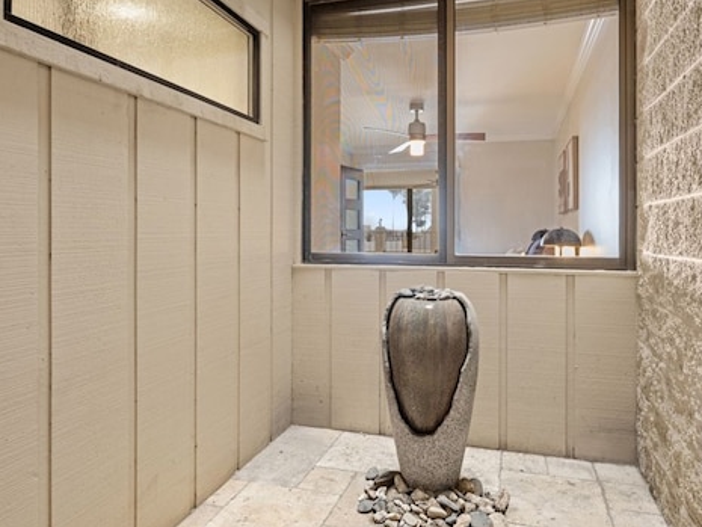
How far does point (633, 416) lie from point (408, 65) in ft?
6.44

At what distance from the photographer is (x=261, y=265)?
2.27 m

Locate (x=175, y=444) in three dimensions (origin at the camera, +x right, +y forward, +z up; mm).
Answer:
(-589, 1727, -610)

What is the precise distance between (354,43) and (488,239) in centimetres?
125

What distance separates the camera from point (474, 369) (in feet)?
5.83

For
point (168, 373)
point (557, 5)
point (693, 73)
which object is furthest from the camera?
point (557, 5)

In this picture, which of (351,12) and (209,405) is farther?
(351,12)

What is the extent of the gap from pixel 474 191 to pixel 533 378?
921 millimetres

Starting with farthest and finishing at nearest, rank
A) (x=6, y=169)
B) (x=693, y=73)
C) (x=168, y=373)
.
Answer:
(x=168, y=373) > (x=693, y=73) > (x=6, y=169)

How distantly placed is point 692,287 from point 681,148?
0.44m

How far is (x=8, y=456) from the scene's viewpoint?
1.18 meters

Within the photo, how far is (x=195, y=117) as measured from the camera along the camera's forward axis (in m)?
1.77

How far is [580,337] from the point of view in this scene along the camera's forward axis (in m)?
2.16

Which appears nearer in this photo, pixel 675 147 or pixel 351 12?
pixel 675 147

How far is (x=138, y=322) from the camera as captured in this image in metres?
1.56

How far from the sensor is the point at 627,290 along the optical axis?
2088 millimetres

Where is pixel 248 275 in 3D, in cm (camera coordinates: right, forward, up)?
(-44, 216, -5)

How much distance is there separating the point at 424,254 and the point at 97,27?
162 cm

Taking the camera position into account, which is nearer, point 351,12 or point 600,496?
point 600,496

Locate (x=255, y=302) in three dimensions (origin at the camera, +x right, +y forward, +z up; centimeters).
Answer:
(-42, 223, -17)

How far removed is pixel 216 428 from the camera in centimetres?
195

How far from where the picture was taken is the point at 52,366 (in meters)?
1.28

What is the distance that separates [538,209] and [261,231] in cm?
133
